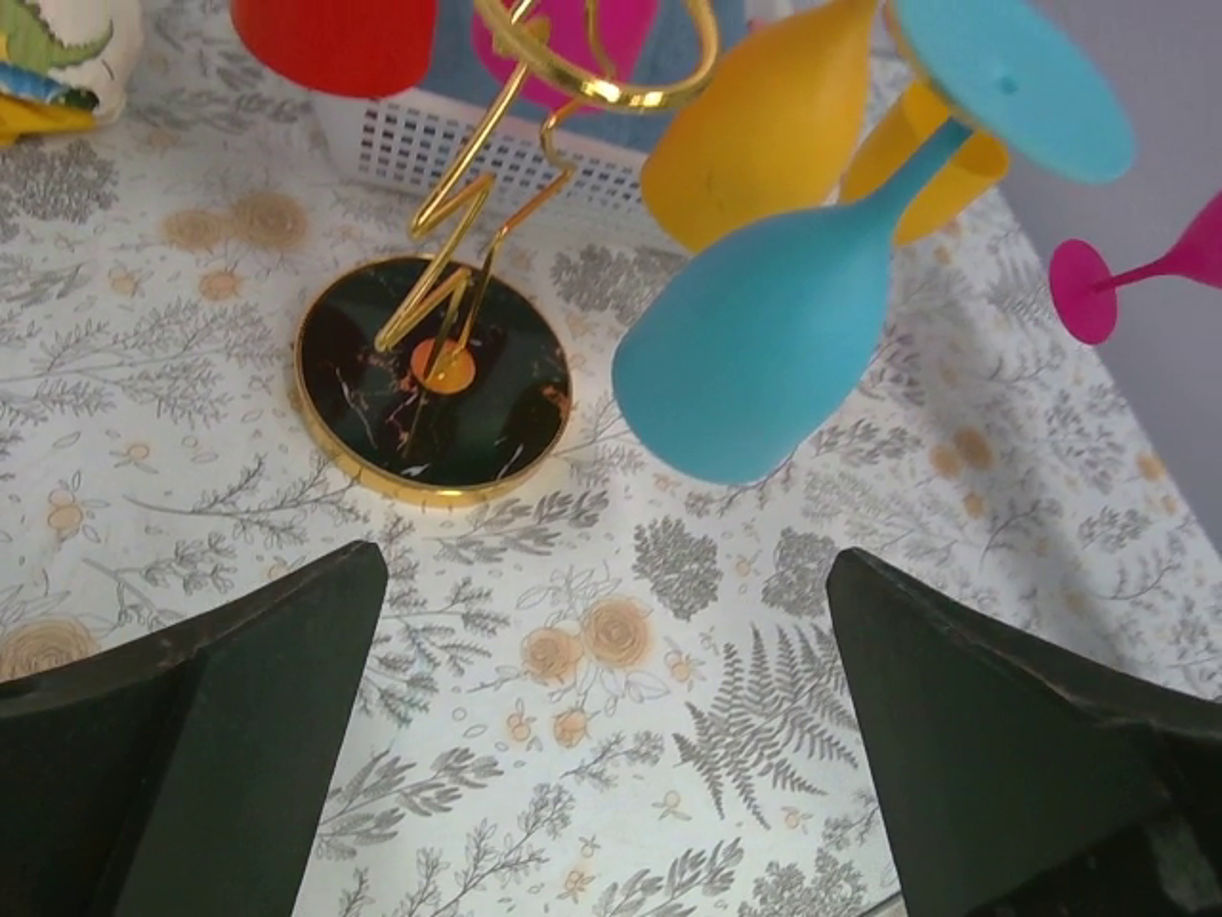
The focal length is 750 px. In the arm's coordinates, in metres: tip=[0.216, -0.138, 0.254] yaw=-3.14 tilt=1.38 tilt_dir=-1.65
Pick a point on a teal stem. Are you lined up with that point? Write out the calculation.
Teal stem: at (892, 199)
Spot straight below the gripper: (408, 734)
Gap right in the picture ≈ 0.084 m
Gap up in the picture ≈ 0.120 m
Picture right, in the arm's axes = (cos(yaw), sin(yaw)) = (cos(-3.14), sin(-3.14)) = (-1.000, -0.002)
Picture up, in the arm's axes = (-sin(yaw), cos(yaw)) = (0.002, -1.000)
Move = gap right × picture right + gap up × picture up = 0.084 × (-1.000, -0.002) + 0.120 × (0.002, -1.000) = (-0.084, -0.120) m
Goal = tip + move = (0.216, -0.138) + (-0.084, -0.120) = (0.132, -0.258) m
Length of the move = √((-0.084)² + (-0.120)²) = 0.146 m
Lined up (within 0.02 m)? 0.146 ≥ 0.02, so no
